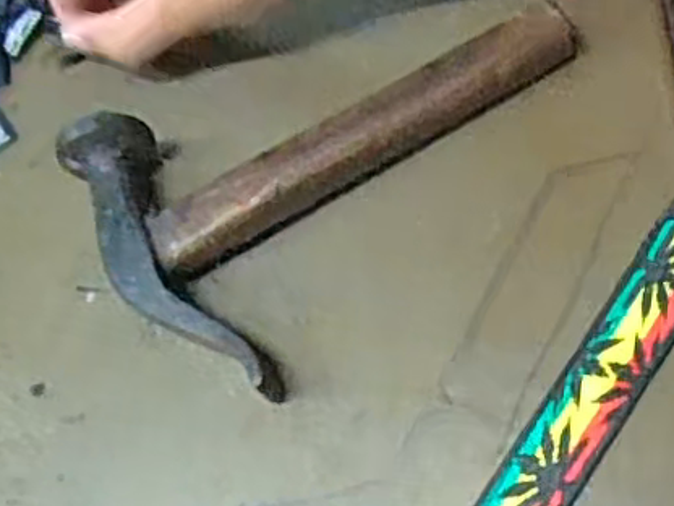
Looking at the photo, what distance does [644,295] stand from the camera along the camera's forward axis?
306 millimetres

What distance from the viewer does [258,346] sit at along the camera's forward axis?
0.346 metres

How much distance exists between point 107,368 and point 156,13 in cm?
13.0

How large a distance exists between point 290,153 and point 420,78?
54 mm

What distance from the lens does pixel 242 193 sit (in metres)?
0.351

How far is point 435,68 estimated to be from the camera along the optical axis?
355 mm

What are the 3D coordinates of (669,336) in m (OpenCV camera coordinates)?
(0.111, 0.028, 0.302)

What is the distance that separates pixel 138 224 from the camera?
354 mm

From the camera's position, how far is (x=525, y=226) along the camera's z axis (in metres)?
0.338

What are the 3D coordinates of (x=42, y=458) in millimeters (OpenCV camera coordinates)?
(-95, 70, 351)

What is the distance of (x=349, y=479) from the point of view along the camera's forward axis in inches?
12.38

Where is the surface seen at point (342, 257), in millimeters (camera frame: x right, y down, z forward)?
(4, 2, 355)

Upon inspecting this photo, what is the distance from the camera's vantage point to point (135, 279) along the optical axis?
1.132 ft

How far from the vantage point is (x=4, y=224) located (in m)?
0.404

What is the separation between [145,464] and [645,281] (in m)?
0.180

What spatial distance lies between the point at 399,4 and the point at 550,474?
0.210 meters
